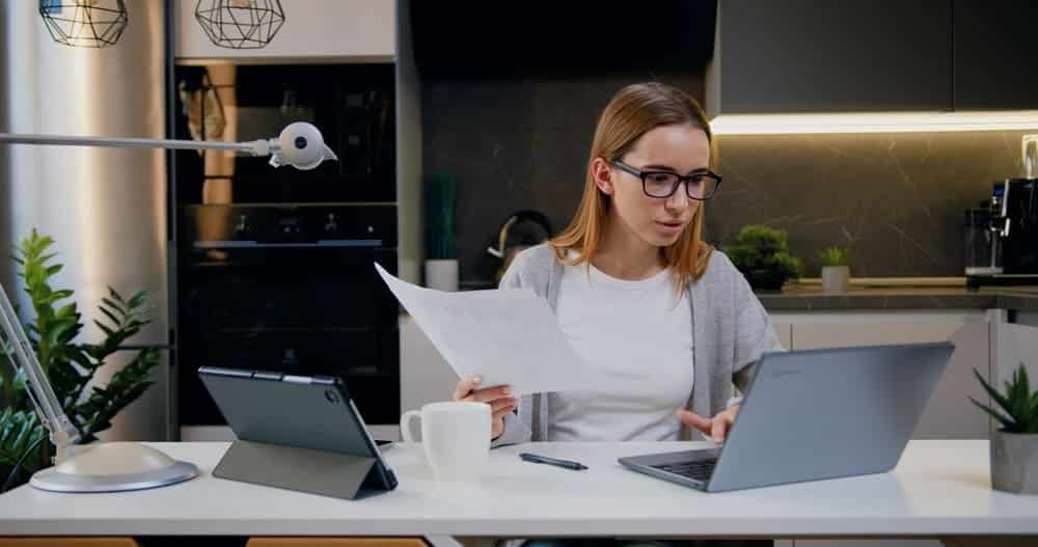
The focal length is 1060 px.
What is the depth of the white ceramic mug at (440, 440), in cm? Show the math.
Edges: (401, 433), (491, 433)
Physical size across the line of sight ≈ 11.8 cm
Apparent size = 491 - 401 = 90 px
Depth = focal length · physical size / apparent size = 1060 · 11.8 / 90 = 139.0 cm
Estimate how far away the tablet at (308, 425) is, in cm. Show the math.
Edges: (214, 469), (397, 485)
Physical size across the line of sight ≈ 23.2 cm
Apparent size = √((397 - 214)² + (485 - 469)²) = 184 px
Depth = focal length · physical size / apparent size = 1060 · 23.2 / 184 = 133.7 cm
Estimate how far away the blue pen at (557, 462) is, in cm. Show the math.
Edges: (519, 455), (587, 468)
Physical size across the line of sight ≈ 9.8 cm
Apparent size = √((587 - 519)² + (468 - 455)²) = 69 px
Depth = focal length · physical size / apparent size = 1060 · 9.8 / 69 = 150.6 cm
